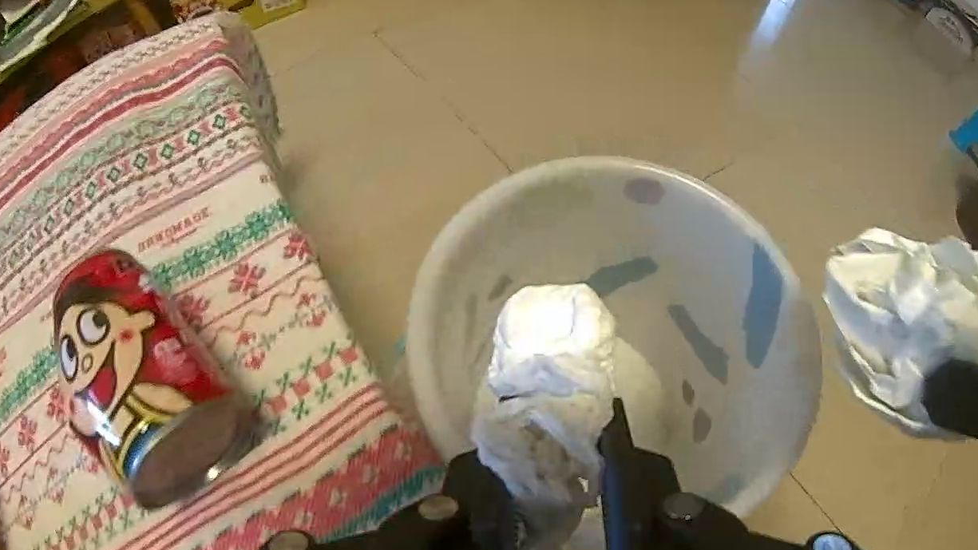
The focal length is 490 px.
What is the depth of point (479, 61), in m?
0.759
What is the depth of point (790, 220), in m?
0.701
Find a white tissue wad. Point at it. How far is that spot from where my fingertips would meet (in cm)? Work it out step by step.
Where the fingertips would meet: pixel (561, 419), depth ≈ 13.1 cm
White tissue wad: pixel (541, 410), depth ≈ 10.0 cm
Ahead = object depth − fingertip depth = 10.0 − 13.1 = -3.1 cm
Right of the fingertips ≈ -0.4 cm
Down from the fingertips ≈ -1.0 cm
Total distance = √(ahead² + right² + down²) = √((-3.1)² + (-0.4)² + (-1.0)²) = 3.3 cm
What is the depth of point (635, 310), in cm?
34.9
